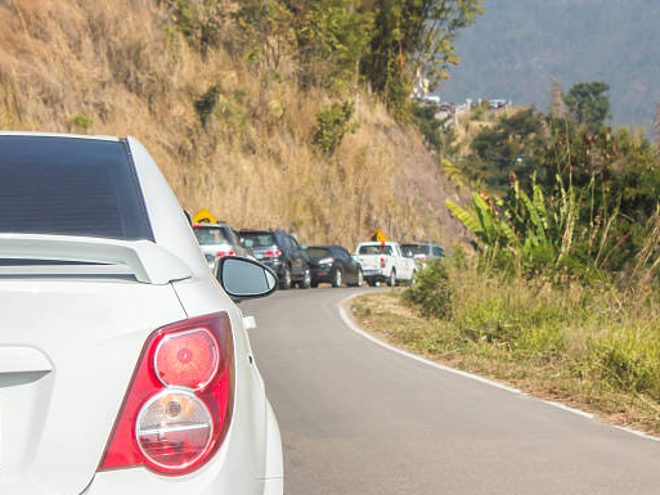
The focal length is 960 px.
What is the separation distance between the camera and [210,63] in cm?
4457

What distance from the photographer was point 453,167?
189 ft

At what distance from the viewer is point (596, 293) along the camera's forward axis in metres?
13.8

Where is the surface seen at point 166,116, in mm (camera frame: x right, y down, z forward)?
(-6817, -5478, 40476)

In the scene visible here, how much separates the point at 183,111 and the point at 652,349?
110 feet

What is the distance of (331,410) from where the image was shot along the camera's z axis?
323 inches

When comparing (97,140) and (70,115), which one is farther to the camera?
(70,115)

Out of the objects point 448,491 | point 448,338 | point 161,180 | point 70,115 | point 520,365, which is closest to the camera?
point 161,180

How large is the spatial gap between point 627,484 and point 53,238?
428cm

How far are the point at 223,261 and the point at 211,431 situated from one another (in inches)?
74.7

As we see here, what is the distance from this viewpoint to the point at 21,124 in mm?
34676

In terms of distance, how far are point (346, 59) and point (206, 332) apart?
49.0 m

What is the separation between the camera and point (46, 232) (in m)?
3.11

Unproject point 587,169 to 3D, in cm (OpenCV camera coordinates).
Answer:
(420, -128, 1565)

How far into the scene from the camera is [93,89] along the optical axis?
125 ft

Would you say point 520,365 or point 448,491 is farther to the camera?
point 520,365

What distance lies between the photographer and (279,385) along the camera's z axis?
32.0ft

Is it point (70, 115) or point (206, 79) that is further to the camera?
point (206, 79)

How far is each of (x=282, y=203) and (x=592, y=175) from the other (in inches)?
1092

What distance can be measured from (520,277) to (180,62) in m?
30.5

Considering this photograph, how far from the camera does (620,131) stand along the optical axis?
16083mm

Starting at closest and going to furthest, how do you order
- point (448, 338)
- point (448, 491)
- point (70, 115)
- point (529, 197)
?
point (448, 491)
point (448, 338)
point (529, 197)
point (70, 115)

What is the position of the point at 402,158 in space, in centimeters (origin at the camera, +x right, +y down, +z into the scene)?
(387, -477, 5173)
